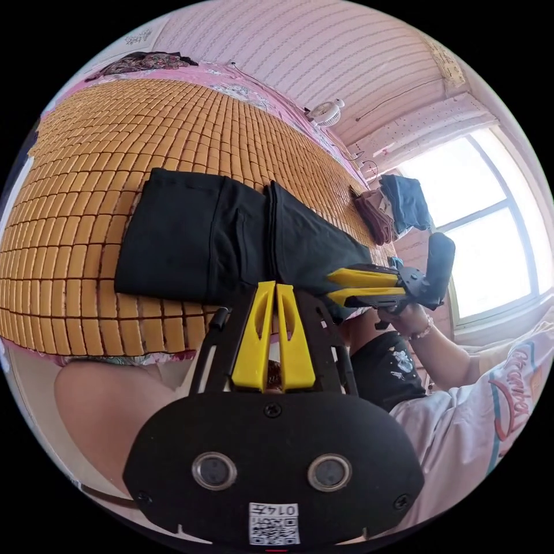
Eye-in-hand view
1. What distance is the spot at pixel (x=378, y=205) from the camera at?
about 630 millimeters
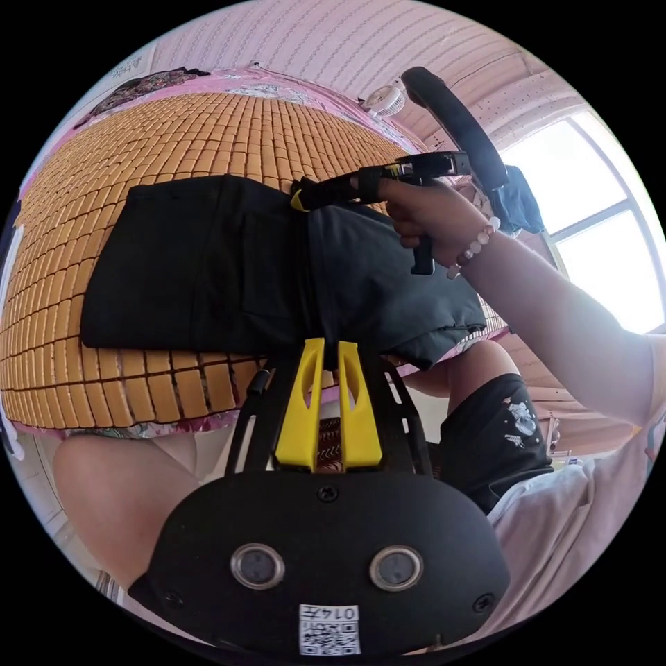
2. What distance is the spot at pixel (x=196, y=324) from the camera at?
about 132 millimeters
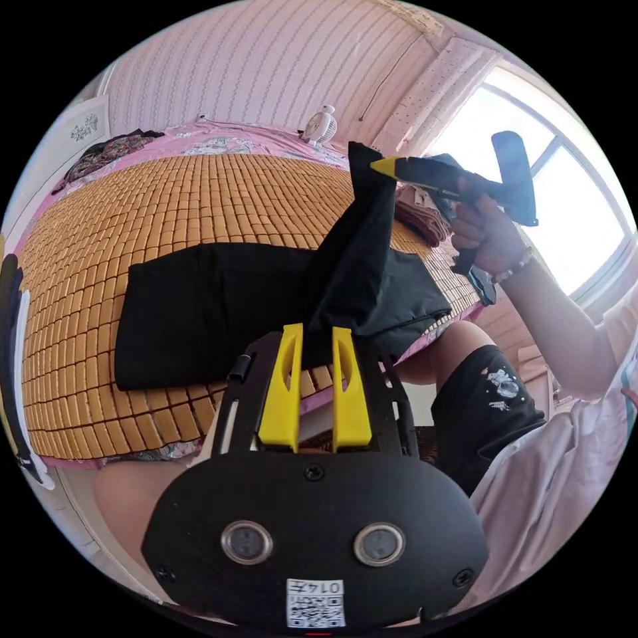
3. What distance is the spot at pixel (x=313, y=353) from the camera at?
about 245 millimeters
